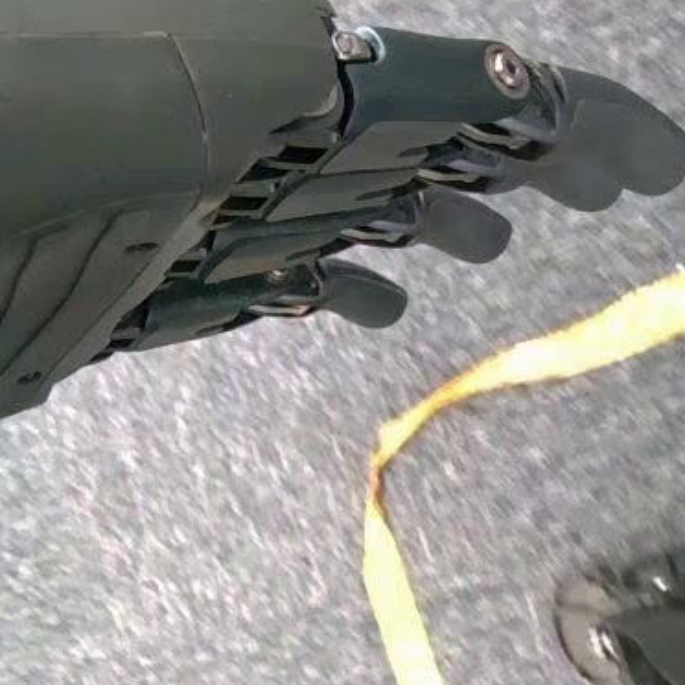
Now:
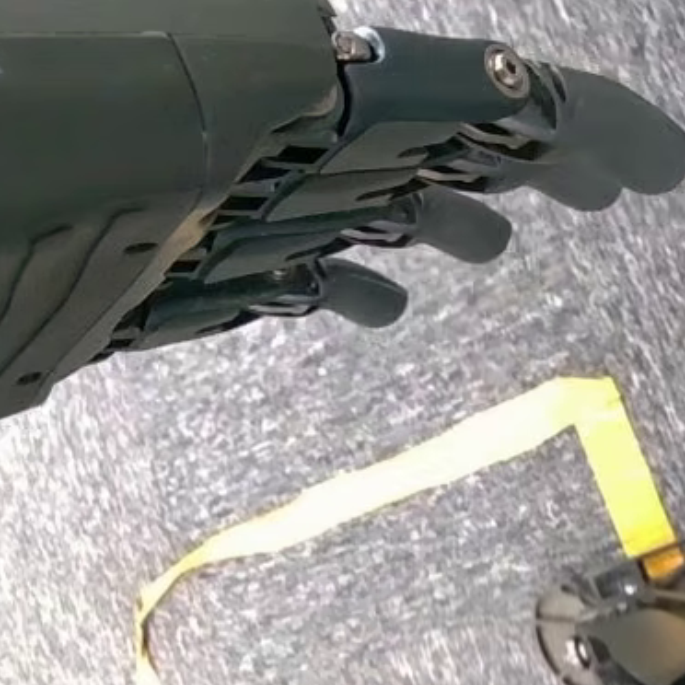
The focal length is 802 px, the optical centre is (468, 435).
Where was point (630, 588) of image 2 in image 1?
[659, 581]
